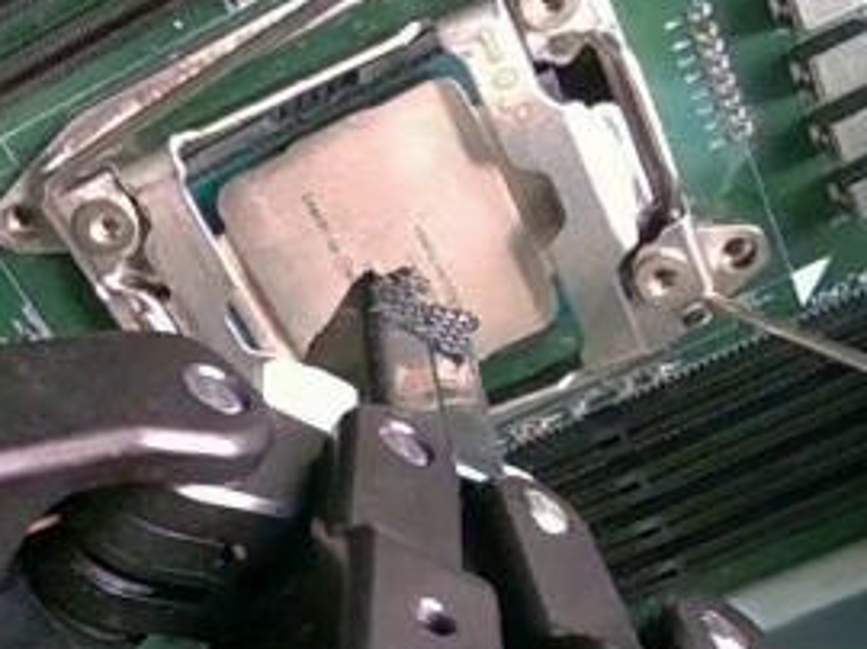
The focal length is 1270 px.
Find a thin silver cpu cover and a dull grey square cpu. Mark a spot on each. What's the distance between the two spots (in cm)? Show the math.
Thin silver cpu cover: pixel (618, 155), depth ~ 17.5 cm
Dull grey square cpu: pixel (354, 216), depth ~ 18.3 cm
Difference in the image plane ~ 3.7 cm
Depth difference = 18.3 - 17.5 = 0.8 cm
Straight-line distance = sqrt(difference in the image plane**2 + depth difference**2) = sqrt(3.7**2 + 0.8**2) = 3.8 cm
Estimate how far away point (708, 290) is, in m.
0.20
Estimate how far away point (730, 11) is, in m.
0.18
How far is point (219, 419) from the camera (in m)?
0.11
